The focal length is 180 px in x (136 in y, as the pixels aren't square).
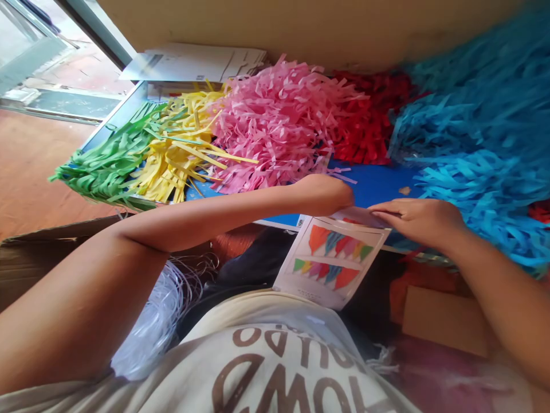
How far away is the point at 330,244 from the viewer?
295 millimetres

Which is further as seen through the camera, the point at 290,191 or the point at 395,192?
the point at 395,192

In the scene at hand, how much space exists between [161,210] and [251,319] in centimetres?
27.8

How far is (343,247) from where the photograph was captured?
0.291 meters

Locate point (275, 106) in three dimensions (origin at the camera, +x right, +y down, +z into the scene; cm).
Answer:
(0.3, -28.3, 38.4)

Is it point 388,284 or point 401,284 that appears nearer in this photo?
point 388,284

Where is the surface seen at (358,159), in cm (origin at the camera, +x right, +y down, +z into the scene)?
(18.4, -13.8, 39.0)

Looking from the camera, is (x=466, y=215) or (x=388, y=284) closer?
(x=466, y=215)

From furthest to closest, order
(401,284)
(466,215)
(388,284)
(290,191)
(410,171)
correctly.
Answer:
(401,284), (388,284), (410,171), (466,215), (290,191)

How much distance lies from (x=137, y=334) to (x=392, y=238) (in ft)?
1.823

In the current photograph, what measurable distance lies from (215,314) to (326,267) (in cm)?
24.9

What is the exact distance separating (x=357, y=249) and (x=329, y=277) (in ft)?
0.298

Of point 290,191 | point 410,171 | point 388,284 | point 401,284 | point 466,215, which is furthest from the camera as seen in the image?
point 401,284

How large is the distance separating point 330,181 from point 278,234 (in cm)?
23.2

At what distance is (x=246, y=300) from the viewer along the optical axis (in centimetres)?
36.2

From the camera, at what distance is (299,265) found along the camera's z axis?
1.112 ft

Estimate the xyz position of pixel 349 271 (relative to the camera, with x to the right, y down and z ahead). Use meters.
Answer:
(0.132, 0.153, 0.313)

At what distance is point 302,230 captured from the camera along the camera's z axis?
1.047ft

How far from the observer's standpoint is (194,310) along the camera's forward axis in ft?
1.271

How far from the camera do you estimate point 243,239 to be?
0.900 m

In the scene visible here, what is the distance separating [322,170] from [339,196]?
17.1 cm

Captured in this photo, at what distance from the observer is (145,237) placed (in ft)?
0.717

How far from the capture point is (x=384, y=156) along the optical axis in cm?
37.5
